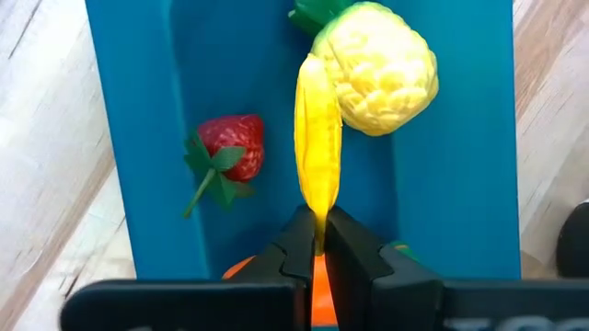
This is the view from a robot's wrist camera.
A grasp on the yellow banana at (317, 113) requires a jaw opening of about 1.4 centimetres.
The true length of the yellow banana at (317, 113), not its pixel size, is 6.3 centimetres.
In this image, the depth of the yellow banana at (317, 113) is roughly 9.3 centimetres.
